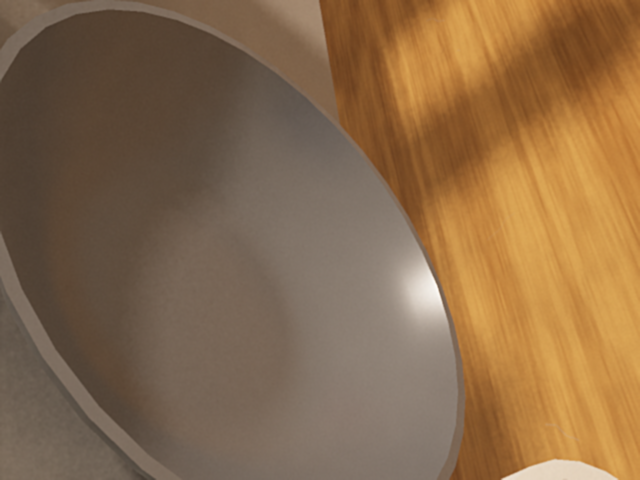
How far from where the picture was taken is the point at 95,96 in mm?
205

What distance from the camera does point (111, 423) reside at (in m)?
0.137

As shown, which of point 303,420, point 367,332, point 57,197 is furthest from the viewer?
point 367,332

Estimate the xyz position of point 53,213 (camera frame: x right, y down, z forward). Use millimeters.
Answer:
(-61, -6, 188)

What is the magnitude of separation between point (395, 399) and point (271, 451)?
0.041m

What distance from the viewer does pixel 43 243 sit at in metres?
0.181

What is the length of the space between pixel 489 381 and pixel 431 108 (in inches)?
8.95

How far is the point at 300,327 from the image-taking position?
0.767 feet

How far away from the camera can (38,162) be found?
0.608 ft

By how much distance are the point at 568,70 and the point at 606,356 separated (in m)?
0.197

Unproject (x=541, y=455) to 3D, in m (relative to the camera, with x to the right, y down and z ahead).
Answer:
(0.119, 0.116, 0.446)

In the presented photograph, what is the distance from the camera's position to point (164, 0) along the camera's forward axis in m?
0.282

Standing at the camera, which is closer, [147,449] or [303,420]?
[147,449]

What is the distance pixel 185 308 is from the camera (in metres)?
0.205

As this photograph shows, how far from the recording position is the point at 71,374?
0.137 m

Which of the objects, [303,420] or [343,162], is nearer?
[303,420]

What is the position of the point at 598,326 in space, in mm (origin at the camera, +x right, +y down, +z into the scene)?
(151, 47, 450)

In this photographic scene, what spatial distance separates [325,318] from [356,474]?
54 mm

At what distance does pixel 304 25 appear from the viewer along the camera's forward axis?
35.1 cm

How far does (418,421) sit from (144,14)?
0.413 ft

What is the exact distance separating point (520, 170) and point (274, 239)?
12.86 inches

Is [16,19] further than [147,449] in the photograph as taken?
Yes

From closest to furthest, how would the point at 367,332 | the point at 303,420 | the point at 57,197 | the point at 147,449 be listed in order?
the point at 147,449, the point at 57,197, the point at 303,420, the point at 367,332
